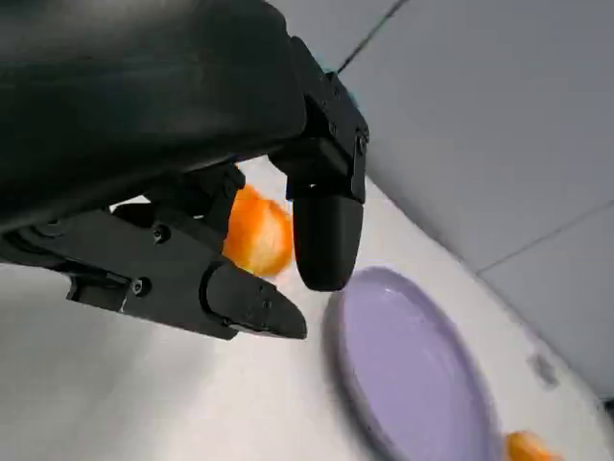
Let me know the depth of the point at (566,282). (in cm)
54.3 cm from the camera.

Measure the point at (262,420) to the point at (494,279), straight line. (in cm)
Roughly 47.1 cm in a straight line.

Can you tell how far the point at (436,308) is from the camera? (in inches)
Maybe 15.1 in.

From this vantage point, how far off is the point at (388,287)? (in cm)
37.1 cm or so.

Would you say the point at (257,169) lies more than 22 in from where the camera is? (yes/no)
no

